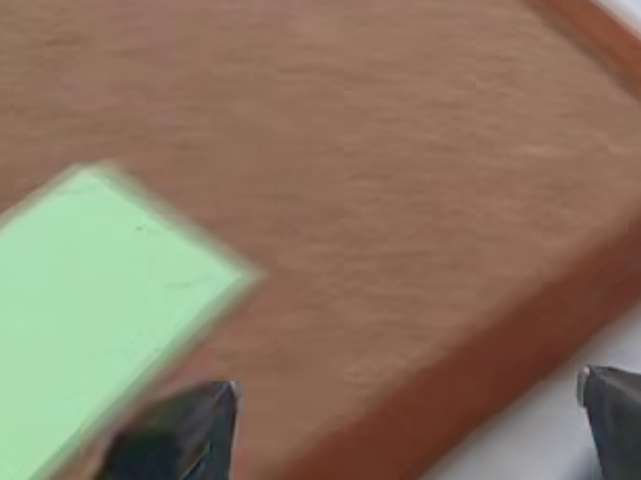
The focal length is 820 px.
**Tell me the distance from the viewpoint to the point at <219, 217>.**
~18.9 cm.

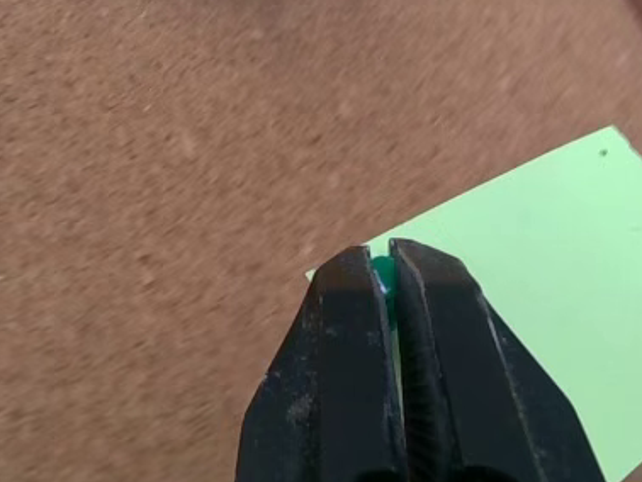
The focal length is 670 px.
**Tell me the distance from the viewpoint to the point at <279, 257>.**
~17.2 cm.

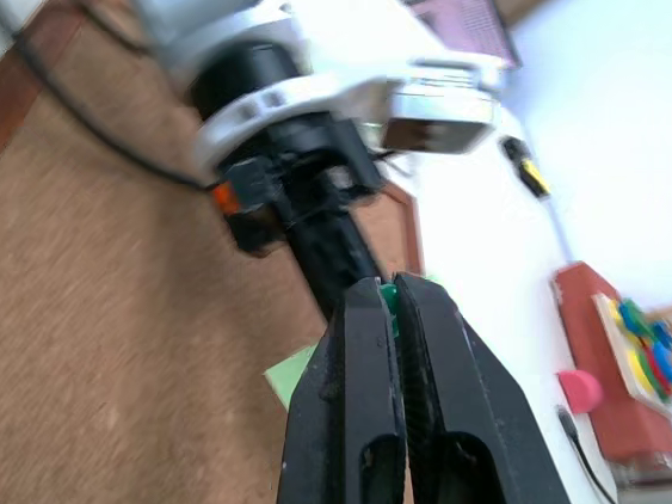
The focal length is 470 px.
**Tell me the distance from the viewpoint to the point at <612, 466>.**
~50.1 cm.

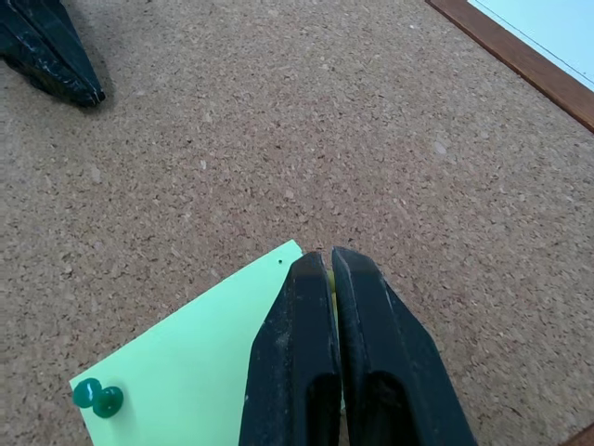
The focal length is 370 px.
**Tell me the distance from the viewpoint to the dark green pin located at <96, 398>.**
~9.7 cm.

